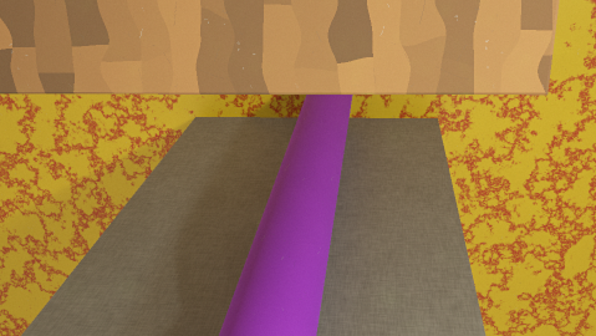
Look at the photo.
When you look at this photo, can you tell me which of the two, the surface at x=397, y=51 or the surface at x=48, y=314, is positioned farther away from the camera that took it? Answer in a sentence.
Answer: In terms of distance to the camera, between the surface at x=397, y=51 and the surface at x=48, y=314 the larger belongs to the surface at x=48, y=314.
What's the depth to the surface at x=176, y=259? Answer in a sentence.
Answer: The camera sees the surface at x=176, y=259 at a depth of 0.892 meters.
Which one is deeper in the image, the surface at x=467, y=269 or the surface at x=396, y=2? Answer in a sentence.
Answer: For the surface at x=396, y=2 versus the surface at x=467, y=269, the deeper object is the surface at x=467, y=269.
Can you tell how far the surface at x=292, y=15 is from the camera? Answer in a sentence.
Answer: The estimated depth of the surface at x=292, y=15 from the camera is 0.422 meters.
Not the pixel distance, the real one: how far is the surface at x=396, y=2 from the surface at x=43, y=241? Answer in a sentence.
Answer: Taking depth into account, the surface at x=396, y=2 and the surface at x=43, y=241 are 1.444 meters apart.
